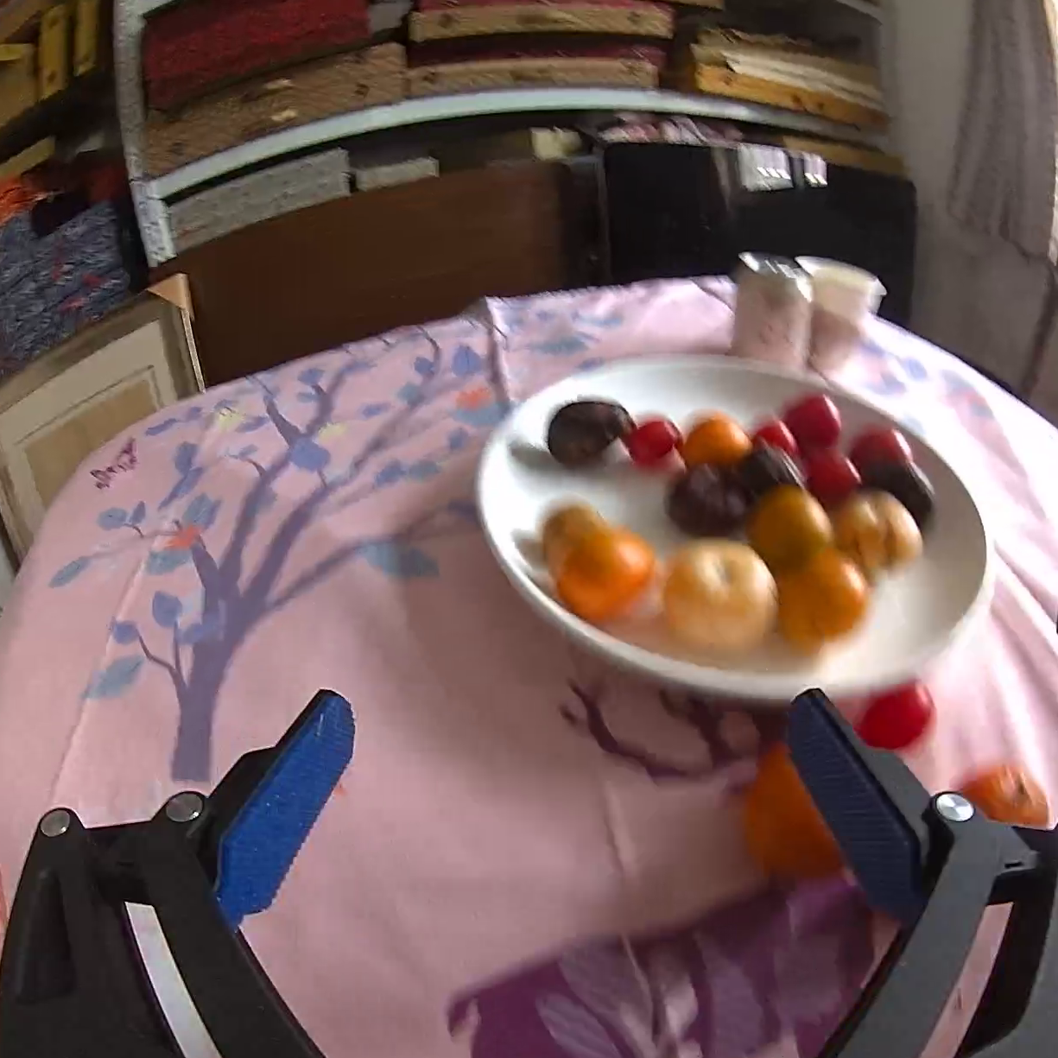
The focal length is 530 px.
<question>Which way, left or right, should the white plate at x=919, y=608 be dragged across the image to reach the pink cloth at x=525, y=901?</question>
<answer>Left</answer>
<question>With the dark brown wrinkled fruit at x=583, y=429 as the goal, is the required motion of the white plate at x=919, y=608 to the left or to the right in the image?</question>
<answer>Left</answer>
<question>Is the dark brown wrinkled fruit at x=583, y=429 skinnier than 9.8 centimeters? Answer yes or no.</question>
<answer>Yes</answer>
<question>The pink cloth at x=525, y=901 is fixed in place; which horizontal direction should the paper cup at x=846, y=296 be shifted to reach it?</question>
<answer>Left</answer>
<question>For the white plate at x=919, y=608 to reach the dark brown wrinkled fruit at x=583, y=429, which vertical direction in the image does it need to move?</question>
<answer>Up</answer>
